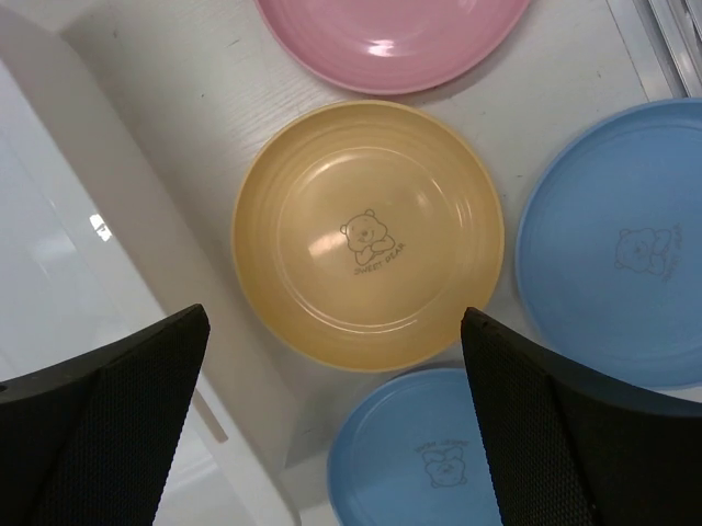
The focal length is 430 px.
| Distance (the point at (270, 449), the yellow-orange plate at (368, 232)) | 17.0 cm |
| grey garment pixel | no grey garment in view |
